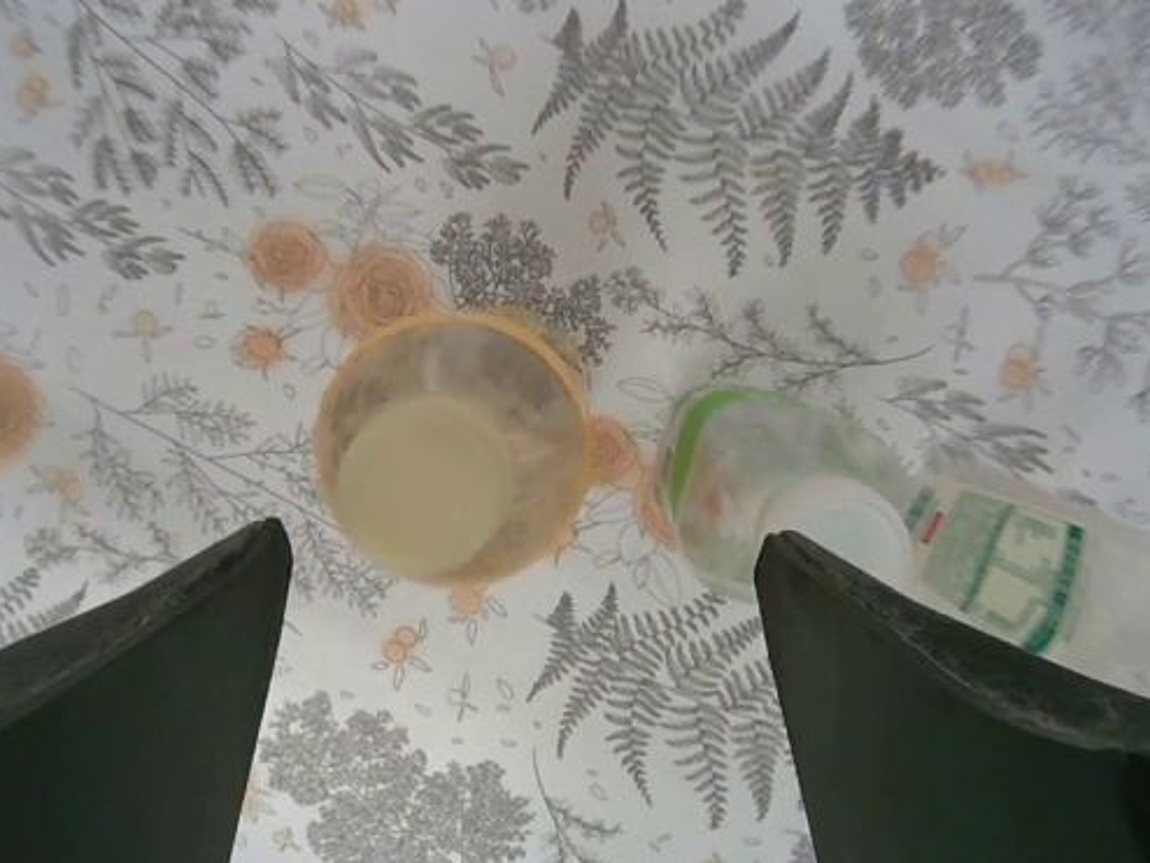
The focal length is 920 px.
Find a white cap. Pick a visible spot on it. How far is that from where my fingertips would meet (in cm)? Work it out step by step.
Where the fingertips would meet: at (519, 542), depth ≈ 14.9 cm
White cap: at (841, 529), depth ≈ 21.2 cm
Ahead = object depth - fingertip depth = 21.2 - 14.9 = 6.3 cm
Right of the fingertips ≈ 7.4 cm
Down from the fingertips ≈ 0.5 cm
Straight-line distance = √(ahead² + right² + down²) = √(6.3² + 7.4² + 0.5²) = 9.7 cm
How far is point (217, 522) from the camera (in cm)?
38.0
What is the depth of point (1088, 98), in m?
0.35
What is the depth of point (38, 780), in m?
0.07
